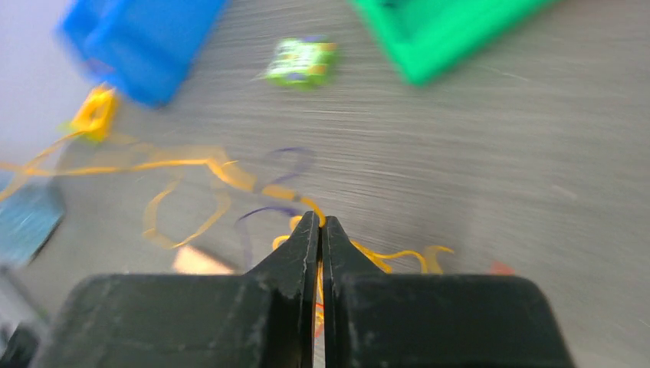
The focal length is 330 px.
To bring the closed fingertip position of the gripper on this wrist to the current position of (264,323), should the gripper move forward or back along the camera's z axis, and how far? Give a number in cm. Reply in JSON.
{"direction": "back", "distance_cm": 11.2}

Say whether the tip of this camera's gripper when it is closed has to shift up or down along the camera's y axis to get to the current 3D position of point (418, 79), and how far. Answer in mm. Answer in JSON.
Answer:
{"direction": "up", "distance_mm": 95}

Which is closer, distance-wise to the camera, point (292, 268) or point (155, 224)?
point (292, 268)

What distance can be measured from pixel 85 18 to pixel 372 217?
1.604ft

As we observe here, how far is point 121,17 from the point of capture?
37.1 cm

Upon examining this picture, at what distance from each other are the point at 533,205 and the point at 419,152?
8.7 centimetres

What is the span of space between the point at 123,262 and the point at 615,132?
0.49 m

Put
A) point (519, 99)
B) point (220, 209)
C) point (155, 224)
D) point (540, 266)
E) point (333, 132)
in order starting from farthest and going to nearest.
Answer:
point (155, 224) > point (220, 209) > point (333, 132) > point (519, 99) > point (540, 266)

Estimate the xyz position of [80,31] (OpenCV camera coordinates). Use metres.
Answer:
(-0.342, -0.213, 0.456)

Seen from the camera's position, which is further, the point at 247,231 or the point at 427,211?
the point at 247,231

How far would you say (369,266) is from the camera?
0.294 ft

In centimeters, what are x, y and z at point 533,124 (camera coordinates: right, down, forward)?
(14.2, -4.2, 22.6)

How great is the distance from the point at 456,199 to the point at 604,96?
11.2 cm

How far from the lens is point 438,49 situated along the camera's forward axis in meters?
0.23

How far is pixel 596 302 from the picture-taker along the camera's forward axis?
182mm

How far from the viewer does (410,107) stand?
0.905ft

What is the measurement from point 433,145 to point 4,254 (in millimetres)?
621

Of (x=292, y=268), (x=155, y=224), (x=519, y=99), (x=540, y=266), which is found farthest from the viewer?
(x=155, y=224)

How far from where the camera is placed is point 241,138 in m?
0.37

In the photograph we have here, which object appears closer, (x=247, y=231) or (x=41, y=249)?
(x=247, y=231)

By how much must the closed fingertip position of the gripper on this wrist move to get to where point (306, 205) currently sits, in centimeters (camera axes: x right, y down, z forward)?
(-1.5, 0.1, 14.7)

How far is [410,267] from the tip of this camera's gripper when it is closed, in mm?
115

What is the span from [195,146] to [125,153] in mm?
155

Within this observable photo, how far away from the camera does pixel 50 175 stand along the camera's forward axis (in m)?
0.58

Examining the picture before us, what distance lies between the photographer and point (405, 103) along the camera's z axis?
0.917 feet

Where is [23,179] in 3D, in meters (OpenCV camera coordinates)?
(-0.526, -0.011, 0.568)

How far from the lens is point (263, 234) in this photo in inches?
12.21
